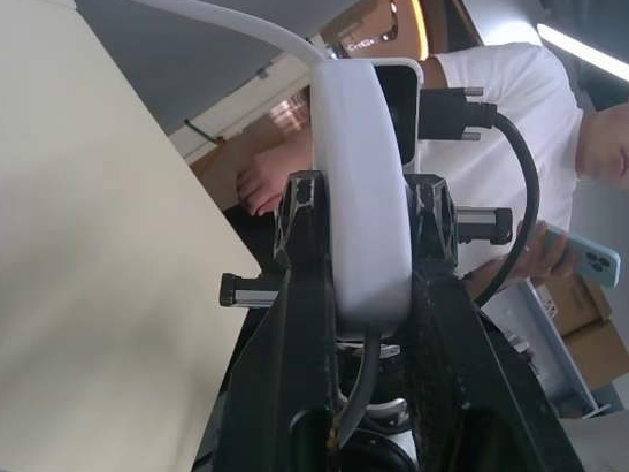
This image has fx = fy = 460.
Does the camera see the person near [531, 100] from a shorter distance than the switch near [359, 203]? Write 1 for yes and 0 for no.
0

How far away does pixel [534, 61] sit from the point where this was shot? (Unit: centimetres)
About 79.5 centimetres.

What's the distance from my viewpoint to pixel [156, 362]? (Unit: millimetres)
I'd estimate 318 millimetres.

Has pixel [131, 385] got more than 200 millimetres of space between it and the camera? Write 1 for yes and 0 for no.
1

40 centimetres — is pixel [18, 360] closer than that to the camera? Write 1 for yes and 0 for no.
1

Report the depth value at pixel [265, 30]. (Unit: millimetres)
The camera is 133 millimetres from pixel [265, 30].

